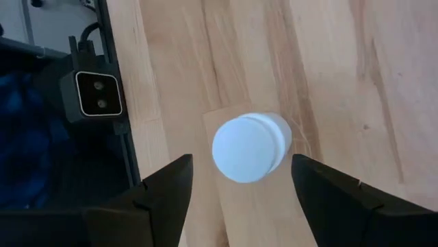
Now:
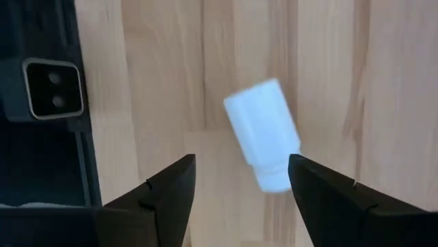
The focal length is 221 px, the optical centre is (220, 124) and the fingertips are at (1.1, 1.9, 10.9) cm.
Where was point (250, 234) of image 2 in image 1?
[282, 211]
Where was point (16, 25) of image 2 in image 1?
[73, 52]
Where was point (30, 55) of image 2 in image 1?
[81, 70]
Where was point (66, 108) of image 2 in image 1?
[108, 110]
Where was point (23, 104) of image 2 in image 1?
[76, 105]
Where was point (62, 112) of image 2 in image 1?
[106, 113]
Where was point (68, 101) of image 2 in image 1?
[110, 103]
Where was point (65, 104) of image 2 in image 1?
[107, 106]
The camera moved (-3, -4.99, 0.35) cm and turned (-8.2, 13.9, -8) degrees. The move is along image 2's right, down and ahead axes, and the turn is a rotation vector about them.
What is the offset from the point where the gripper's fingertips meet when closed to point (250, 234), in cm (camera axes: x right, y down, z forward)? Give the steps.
In image 1: (282, 211)
Lens distortion: small
Corrected for the turn = (282, 211) rotated by (8.2, -13.9, 8) degrees = (216, 178)
Shift in y = 178 - 234 = -56 px
Pixels from centre = 178 - 124 = 54 px
Depth = (focal length · move down - pixels from centre · move ahead) / shift = (221 · (-4.99) - 54 · 0.35) / (-56) = (-1102.79 - 18.9) / (-56) = -1121.69 / (-56) = 20.0 cm
Right of the camera ≈ 2.8 cm
Down from the camera ≈ 10.1 cm
Offset = (right, down, depth) - fingertips = (2.8, 10.1, 20.0) - (1.1, 1.9, 10.9) = (1.7, 8.2, 9.1) cm
Between the fingers? no
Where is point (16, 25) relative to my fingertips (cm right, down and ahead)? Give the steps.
In image 1: (73, 52)
Lens distortion: small
Corrected for the turn = (73, 52) rotated by (8.2, -13.9, 8) degrees = (-19, -39)
Shift in y = -39 - 25 = -64 px
Pixels from centre = -39 - 124 = -163 px
Depth = (focal length · move down - pixels from centre · move ahead) / shift = (221 · (-4.99) - (-163) · 0.35) / (-64) = (-1102.79 - (-57.05)) / (-64) = -1045.74 / (-64) = 16.3 cm
Right of the camera ≈ -15.2 cm
Down from the camera ≈ -7.3 cm
Offset = (right, down, depth) - fingertips = (-15.2, -7.3, 16.3) - (1.1, 1.9, 10.9) = (-16.3, -9.2, 5.4) cm
Between the fingers? no
